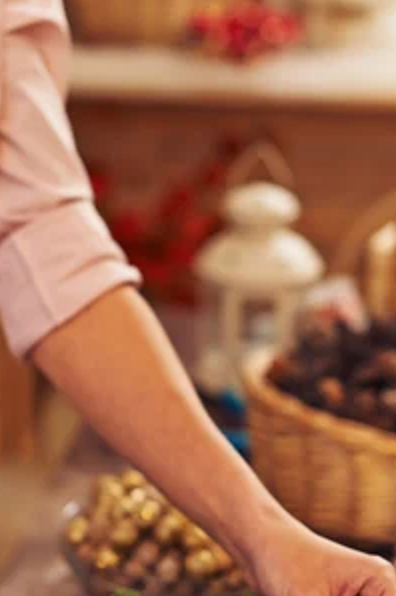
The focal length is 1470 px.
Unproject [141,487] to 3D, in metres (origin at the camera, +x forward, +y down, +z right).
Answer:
(1.49, 0.19, -0.06)

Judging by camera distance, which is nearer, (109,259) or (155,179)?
(109,259)

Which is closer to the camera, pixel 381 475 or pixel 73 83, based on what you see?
pixel 381 475

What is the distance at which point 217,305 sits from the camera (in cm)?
214

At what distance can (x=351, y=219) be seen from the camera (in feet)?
10.7

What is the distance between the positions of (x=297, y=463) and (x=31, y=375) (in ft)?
6.28

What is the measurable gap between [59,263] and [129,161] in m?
2.05

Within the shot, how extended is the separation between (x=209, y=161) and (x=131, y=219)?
61 centimetres

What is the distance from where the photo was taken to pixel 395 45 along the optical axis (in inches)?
126

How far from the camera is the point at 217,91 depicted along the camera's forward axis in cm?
302

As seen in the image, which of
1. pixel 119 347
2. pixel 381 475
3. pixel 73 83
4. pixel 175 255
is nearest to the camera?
pixel 119 347

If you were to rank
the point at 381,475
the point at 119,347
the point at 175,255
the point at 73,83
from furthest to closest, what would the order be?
the point at 73,83 → the point at 175,255 → the point at 381,475 → the point at 119,347

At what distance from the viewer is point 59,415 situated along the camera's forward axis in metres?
3.83

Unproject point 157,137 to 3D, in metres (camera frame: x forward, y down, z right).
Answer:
(3.31, -0.36, -0.09)

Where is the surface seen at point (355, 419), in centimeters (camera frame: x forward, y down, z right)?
(162, 13, 17)

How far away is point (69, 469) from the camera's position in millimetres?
1774

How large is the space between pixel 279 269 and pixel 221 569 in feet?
2.46

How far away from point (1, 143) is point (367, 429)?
20.4 inches

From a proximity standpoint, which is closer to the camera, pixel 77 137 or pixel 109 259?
pixel 109 259

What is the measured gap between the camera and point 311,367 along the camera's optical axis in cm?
173

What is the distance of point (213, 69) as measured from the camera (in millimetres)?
3072

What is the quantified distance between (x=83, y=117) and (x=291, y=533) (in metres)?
2.25

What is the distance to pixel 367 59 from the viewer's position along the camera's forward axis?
313 centimetres
